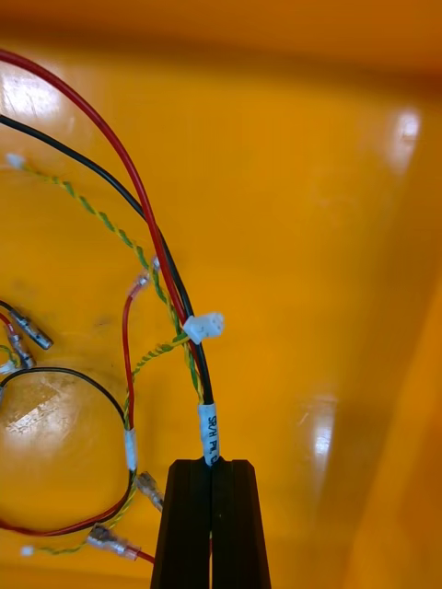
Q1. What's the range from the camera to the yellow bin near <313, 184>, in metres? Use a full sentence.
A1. Looking through the camera, the yellow bin near <313, 184> is about 0.139m away.

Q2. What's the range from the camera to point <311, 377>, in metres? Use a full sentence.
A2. Looking through the camera, point <311, 377> is about 0.164m away.

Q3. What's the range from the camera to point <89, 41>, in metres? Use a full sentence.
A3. Looking through the camera, point <89, 41> is about 0.126m away.

